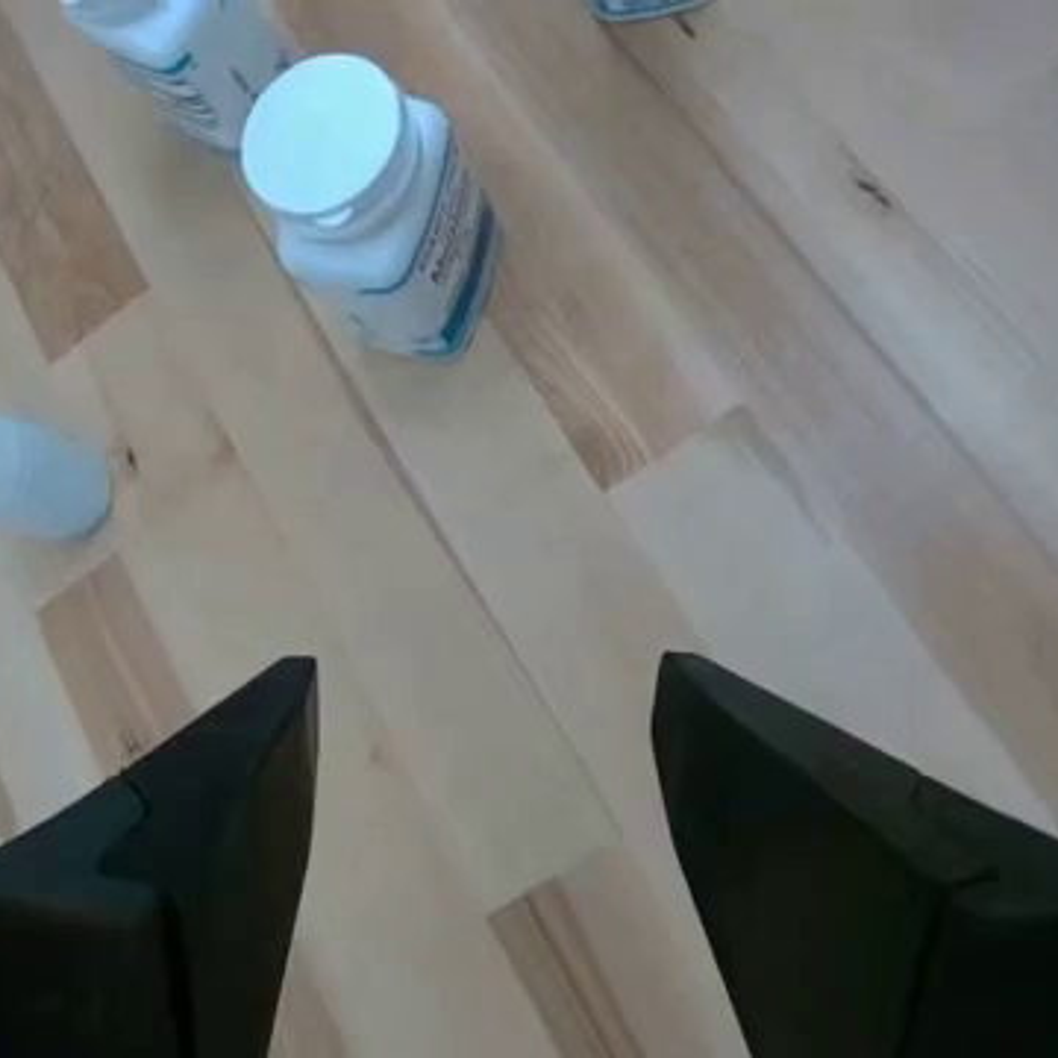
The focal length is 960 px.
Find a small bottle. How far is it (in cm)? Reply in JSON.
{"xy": [360, 174], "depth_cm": 20.9}
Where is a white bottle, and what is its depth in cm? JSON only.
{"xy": [201, 54], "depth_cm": 27.2}
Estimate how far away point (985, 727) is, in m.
0.225
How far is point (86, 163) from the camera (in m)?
0.345
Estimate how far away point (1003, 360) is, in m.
0.236
